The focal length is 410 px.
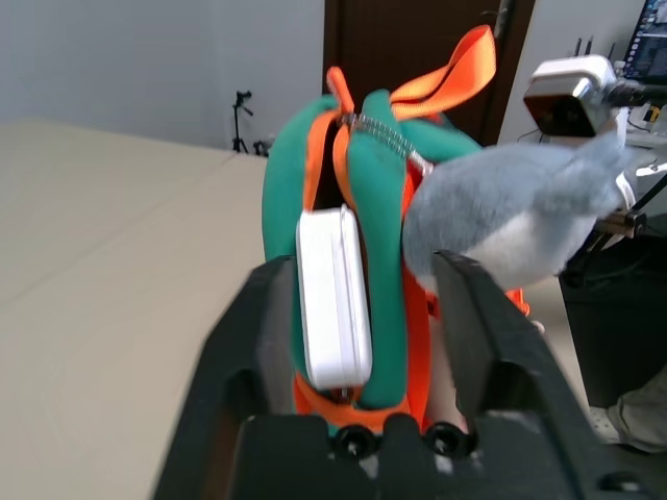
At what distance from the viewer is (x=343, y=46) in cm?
210.2

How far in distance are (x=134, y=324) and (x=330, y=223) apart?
1.000ft

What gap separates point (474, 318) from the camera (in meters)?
0.088

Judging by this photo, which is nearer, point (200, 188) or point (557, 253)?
point (557, 253)

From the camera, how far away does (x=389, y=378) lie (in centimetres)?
22.0

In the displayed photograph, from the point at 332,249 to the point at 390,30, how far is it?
2.114m

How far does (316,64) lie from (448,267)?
232.0cm

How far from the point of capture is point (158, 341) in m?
0.400

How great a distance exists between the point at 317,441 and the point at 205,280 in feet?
1.472

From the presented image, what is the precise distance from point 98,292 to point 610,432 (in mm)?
1437

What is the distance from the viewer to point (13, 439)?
30.3 cm

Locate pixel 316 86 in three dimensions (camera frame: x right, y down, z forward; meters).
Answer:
(-0.099, -0.914, 2.254)

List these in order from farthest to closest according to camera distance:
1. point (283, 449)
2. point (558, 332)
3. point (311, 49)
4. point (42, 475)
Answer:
point (311, 49)
point (558, 332)
point (42, 475)
point (283, 449)

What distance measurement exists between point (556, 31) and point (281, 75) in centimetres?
135.2

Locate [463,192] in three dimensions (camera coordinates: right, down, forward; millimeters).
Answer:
(50, -24, 161)

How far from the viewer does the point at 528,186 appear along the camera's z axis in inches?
5.68

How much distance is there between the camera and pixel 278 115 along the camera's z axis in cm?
240.9

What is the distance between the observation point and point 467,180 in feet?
0.530

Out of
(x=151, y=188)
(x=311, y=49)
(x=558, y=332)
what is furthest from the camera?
(x=311, y=49)

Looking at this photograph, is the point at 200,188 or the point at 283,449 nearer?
the point at 283,449

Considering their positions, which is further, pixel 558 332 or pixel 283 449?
pixel 558 332

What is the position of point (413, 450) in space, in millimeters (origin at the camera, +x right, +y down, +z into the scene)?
(12, 29, 60)

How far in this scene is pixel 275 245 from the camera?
222 mm
